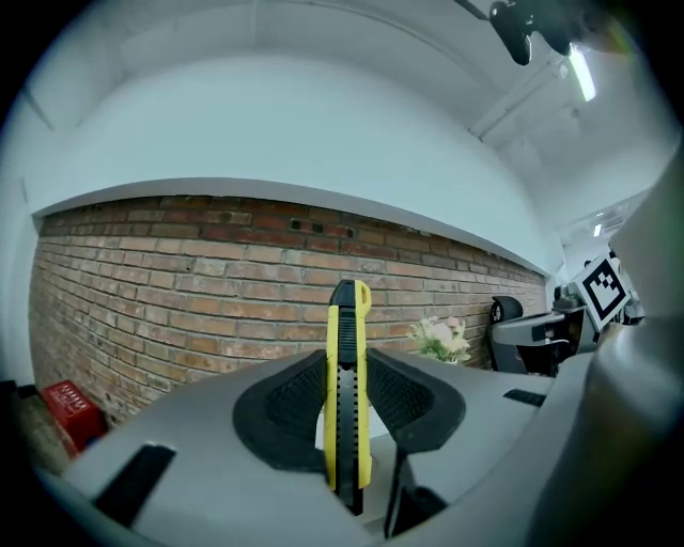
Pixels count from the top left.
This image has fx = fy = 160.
knife pixel: (x=347, y=394)
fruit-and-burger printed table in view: no
